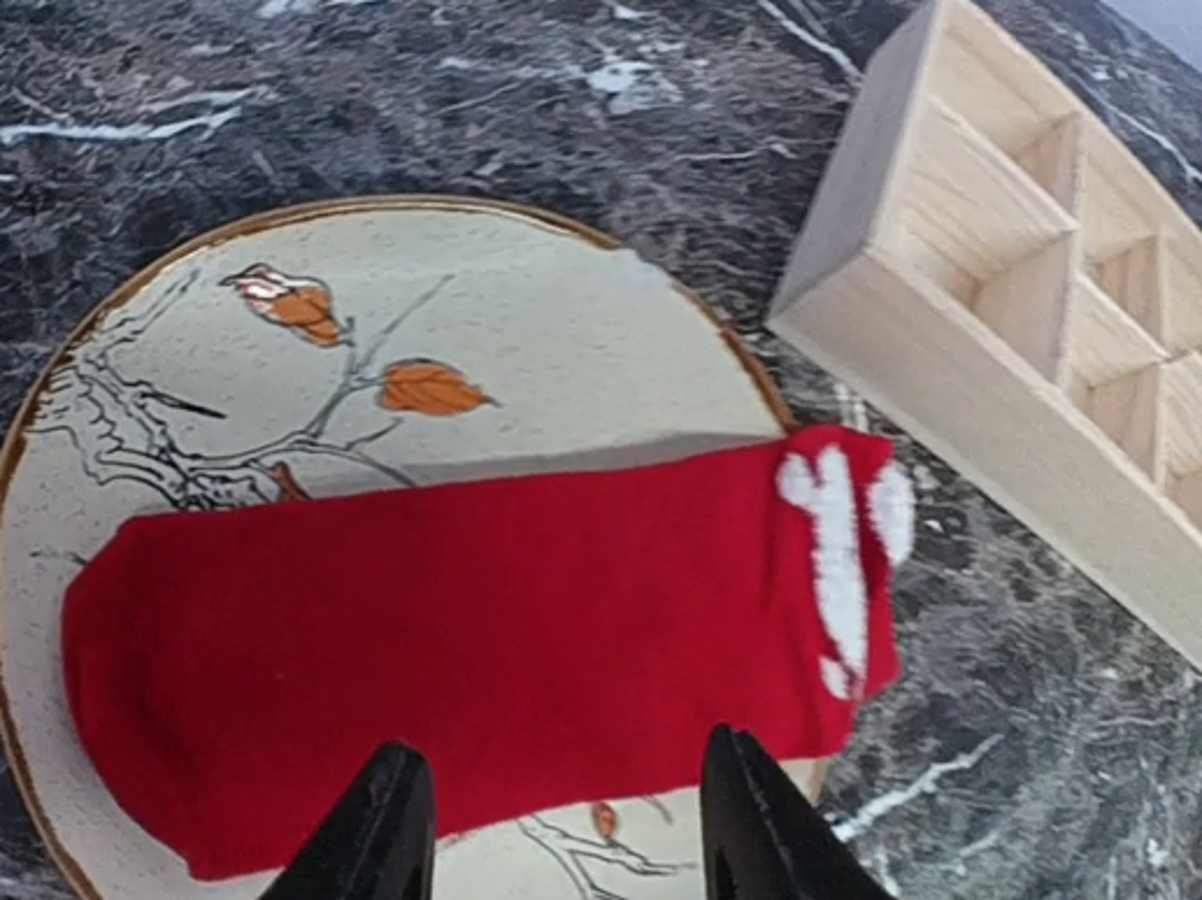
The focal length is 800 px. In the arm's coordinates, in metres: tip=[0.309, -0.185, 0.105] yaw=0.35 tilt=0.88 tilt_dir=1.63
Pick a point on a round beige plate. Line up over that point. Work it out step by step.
Round beige plate: pixel (354, 345)
Spot straight below the gripper: (444, 728)
Offset right in the image ≈ -0.023 m
Offset up in the image ≈ 0.087 m
Image right, in the arm's axes = (cos(yaw), sin(yaw)) = (cos(0.35), sin(0.35)) = (0.939, 0.343)
Image up, in the arm's axes = (-sin(yaw), cos(yaw)) = (-0.343, 0.939)
Move = offset right · image right + offset up · image up = -0.023 · (0.939, 0.343) + 0.087 · (-0.343, 0.939) = (-0.051, 0.074) m
New position = tip + move = (0.309, -0.185) + (-0.051, 0.074) = (0.258, -0.111) m
Length of the move = √((-0.051)² + 0.074²) = 0.090 m
Lined up to begin with (within 0.02 m)? 0.090 ≥ 0.02, so no
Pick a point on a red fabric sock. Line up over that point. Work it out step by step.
Red fabric sock: pixel (552, 631)
Spot straight below the gripper: (444, 728)
Offset right in the image ≈ 0.024 m
Offset up in the image ≈ 0.021 m
Image right, in the arm's axes = (cos(yaw), sin(yaw)) = (cos(0.35), sin(0.35)) = (0.939, 0.343)
Image up, in the arm's axes = (-sin(yaw), cos(yaw)) = (-0.343, 0.939)
Move = offset right · image right + offset up · image up = 0.024 · (0.939, 0.343) + 0.021 · (-0.343, 0.939) = (0.015, 0.028) m
New position = tip + move = (0.309, -0.185) + (0.015, 0.028) = (0.324, -0.157) m
Length of the move = √(0.015² + 0.028²) = 0.032 m
Lined up to begin with (within 0.02 m)? 0.032 ≥ 0.02, so no
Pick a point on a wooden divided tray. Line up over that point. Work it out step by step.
Wooden divided tray: pixel (996, 275)
Spot straight below the gripper: (444, 728)
Offset right in the image ≈ 0.199 m
Offset up in the image ≈ 0.141 m
Image right, in the arm's axes = (cos(yaw), sin(yaw)) = (cos(0.35), sin(0.35)) = (0.939, 0.343)
Image up, in the arm's axes = (-sin(yaw), cos(yaw)) = (-0.343, 0.939)
Move = offset right · image right + offset up · image up = 0.199 · (0.939, 0.343) + 0.141 · (-0.343, 0.939) = (0.138, 0.201) m
New position = tip + move = (0.309, -0.185) + (0.138, 0.201) = (0.447, 0.016) m
Length of the move = √(0.138² + 0.201²) = 0.244 m
Lined up to begin with (within 0.02 m)? 0.244 ≥ 0.02, so no
